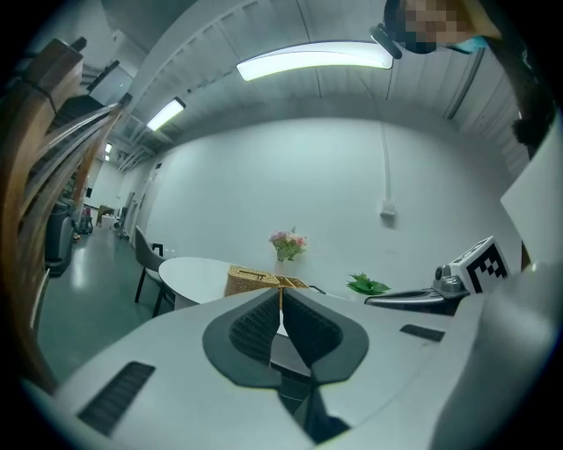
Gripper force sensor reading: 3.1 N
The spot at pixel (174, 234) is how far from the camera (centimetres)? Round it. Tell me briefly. About 141 centimetres from the camera.
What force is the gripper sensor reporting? The gripper force sensor reads 3.1 N.
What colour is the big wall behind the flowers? White
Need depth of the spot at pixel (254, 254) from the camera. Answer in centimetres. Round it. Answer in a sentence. The spot at pixel (254, 254) sits about 99 centimetres away.
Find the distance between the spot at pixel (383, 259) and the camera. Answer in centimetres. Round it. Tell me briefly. Maybe 70 centimetres.
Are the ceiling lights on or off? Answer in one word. On
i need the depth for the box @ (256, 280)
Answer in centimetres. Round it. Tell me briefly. 42 centimetres.
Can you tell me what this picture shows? A fisheye view from a gripper shows its dark jaws over a white surface, with a round table, a chair, flowers, a green plant and a white wall in a room with a corridor to the left.
